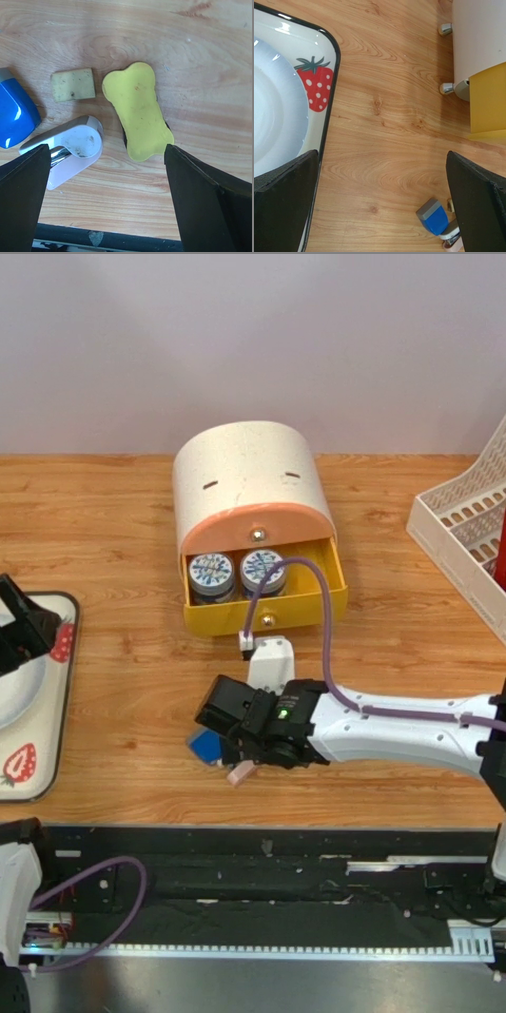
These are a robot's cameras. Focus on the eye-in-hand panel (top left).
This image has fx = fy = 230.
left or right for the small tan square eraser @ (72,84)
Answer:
Left.
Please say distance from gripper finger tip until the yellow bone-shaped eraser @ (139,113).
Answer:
3.8 centimetres.
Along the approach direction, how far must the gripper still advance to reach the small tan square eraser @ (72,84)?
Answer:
4.6 centimetres.
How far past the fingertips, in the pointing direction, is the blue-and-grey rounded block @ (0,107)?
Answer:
3.1 centimetres.
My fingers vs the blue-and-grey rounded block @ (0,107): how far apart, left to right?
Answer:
Left: 7.8 centimetres.
